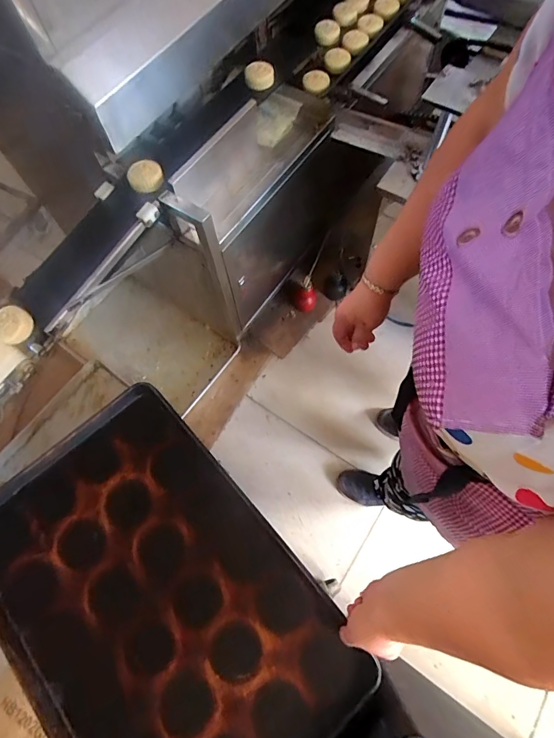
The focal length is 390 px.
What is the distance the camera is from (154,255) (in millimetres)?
915

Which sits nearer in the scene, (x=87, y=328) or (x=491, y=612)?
(x=491, y=612)

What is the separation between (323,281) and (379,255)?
1.02m

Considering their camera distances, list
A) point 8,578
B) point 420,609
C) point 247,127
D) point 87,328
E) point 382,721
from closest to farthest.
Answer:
1. point 420,609
2. point 382,721
3. point 8,578
4. point 247,127
5. point 87,328

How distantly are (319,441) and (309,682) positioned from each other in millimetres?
821

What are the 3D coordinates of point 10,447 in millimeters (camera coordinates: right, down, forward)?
(-911, 269, 1350)

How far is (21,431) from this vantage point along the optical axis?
1368mm

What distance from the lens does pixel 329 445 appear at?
135.1 centimetres

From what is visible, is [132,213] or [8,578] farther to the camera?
[132,213]

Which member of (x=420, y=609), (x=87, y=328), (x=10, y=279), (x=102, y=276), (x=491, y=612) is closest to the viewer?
(x=491, y=612)

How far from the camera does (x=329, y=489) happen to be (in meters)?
1.29

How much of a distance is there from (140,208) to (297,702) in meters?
0.92

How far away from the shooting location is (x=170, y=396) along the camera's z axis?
143.2cm

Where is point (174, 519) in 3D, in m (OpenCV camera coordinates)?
(-0.169, 0.249, 0.653)

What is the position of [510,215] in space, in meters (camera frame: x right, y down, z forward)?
(0.149, -0.098, 0.252)

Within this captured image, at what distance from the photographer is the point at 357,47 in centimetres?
109.4

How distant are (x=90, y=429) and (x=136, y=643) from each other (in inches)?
13.86

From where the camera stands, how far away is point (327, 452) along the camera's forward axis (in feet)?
4.40

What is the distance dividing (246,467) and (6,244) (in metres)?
1.38

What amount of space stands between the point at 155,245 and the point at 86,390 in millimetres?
781

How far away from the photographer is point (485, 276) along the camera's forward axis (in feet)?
0.84

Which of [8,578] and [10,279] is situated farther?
[10,279]

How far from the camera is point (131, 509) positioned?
2.230 ft
